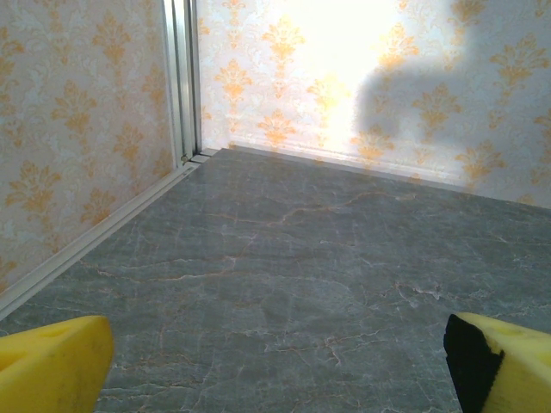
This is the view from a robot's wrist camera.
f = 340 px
[INFO] the spot at column 360, row 53 camera depth (centimetres): 43
[INFO] the spot at column 101, row 306 z-depth (centimetres): 25
[INFO] the spot at column 441, row 18 to the spot at column 236, row 384 dist (centimetres): 44
[INFO] distance camera to the spot at column 95, row 58 (centimetres): 36
[INFO] depth order the spot at column 236, row 384 vs the spot at column 441, row 18 - farther: spot at column 441, row 18
[INFO] the spot at column 419, row 120 depth from viewpoint (centimetres): 45
[INFO] estimated depth of the spot at column 442, row 159 (centimetres): 46
[INFO] estimated 3D distance, the spot at column 419, row 120 to the spot at column 442, row 159 (centimetres): 6
